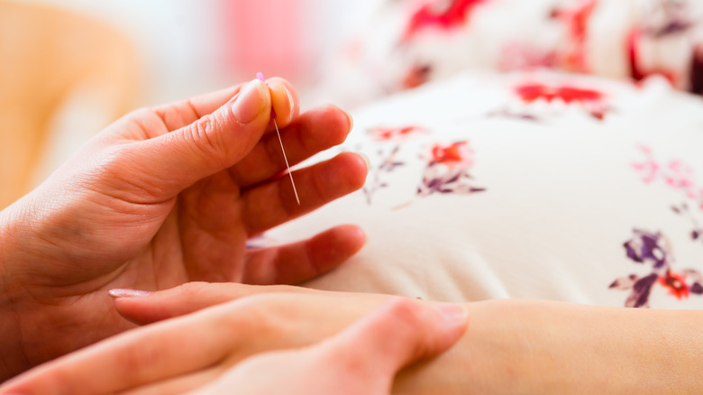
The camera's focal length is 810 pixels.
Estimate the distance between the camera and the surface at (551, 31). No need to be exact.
Around 40cm.
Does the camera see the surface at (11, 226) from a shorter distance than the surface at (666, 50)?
yes
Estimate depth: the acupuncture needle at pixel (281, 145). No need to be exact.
Approximately 29cm.
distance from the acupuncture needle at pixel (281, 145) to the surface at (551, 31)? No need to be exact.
Straight line: 18cm.
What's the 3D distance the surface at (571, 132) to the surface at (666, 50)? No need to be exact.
Looks like 11cm.
